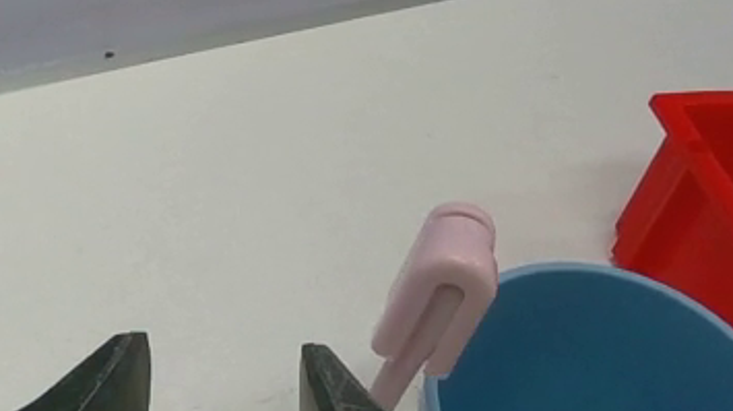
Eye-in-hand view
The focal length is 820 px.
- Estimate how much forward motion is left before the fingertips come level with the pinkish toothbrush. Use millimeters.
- 6 mm
